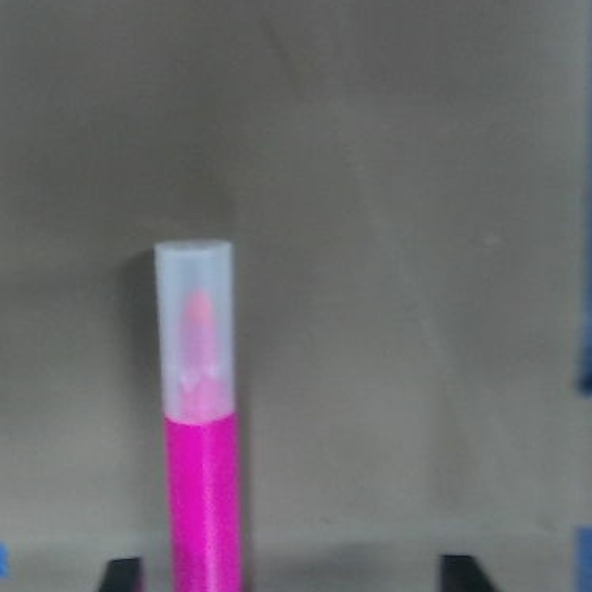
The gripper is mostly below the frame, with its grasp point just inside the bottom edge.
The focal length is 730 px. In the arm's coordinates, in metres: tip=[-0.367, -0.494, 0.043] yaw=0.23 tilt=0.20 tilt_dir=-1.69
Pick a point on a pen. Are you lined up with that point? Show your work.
Pen: pixel (206, 548)
Where the gripper would land: (288, 500)
Offset right in the image ≈ -0.021 m
Offset up in the image ≈ -0.006 m
Image right, in the arm's axes = (cos(yaw), sin(yaw)) = (cos(0.23), sin(0.23)) = (0.974, 0.228)
Image up, in the arm's axes = (-sin(yaw), cos(yaw)) = (-0.228, 0.974)
Move = offset right × image right + offset up × image up = -0.021 × (0.974, 0.228) + (-0.006) × (-0.228, 0.974) = (-0.019, -0.011) m
Target = tip + move = (-0.367, -0.494) + (-0.019, -0.011) = (-0.386, -0.505) m
Length of the move = √((-0.019)² + (-0.011)²) = 0.022 m
Lined up (within 0.02 m)? 0.022 ≥ 0.02, so no
